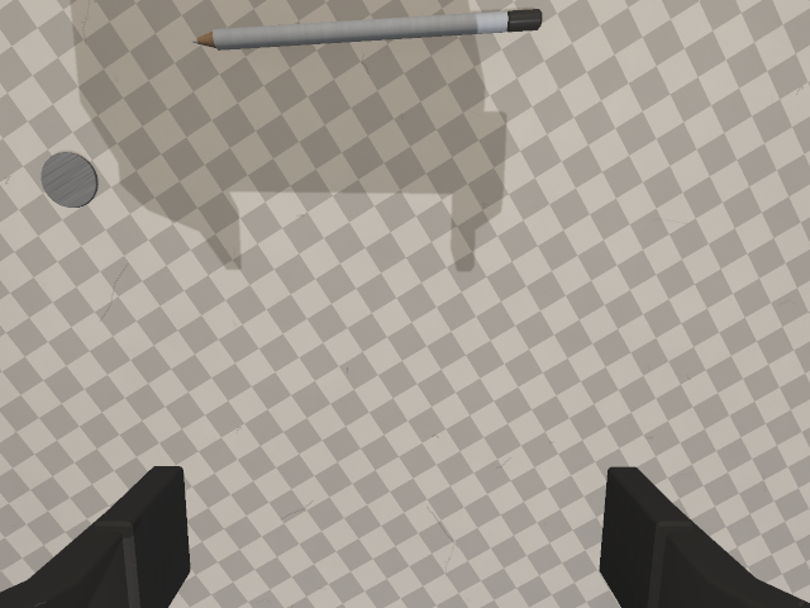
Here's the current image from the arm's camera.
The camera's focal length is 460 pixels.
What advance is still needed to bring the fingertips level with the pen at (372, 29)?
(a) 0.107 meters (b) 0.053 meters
a
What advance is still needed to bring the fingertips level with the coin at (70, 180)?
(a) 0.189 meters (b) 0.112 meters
b
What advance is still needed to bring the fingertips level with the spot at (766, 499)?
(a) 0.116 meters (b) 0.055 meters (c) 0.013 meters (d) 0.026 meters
a
